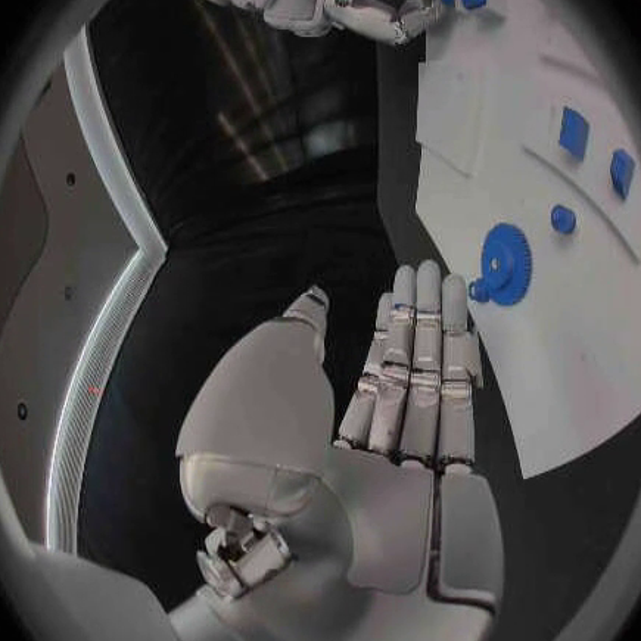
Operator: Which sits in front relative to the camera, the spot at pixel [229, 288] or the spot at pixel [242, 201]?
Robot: the spot at pixel [229, 288]
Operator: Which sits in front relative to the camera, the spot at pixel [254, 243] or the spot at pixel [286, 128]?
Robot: the spot at pixel [286, 128]
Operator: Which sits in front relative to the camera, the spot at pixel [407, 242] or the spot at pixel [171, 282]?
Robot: the spot at pixel [407, 242]
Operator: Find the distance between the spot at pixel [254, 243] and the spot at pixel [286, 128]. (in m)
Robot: roughly 0.59 meters
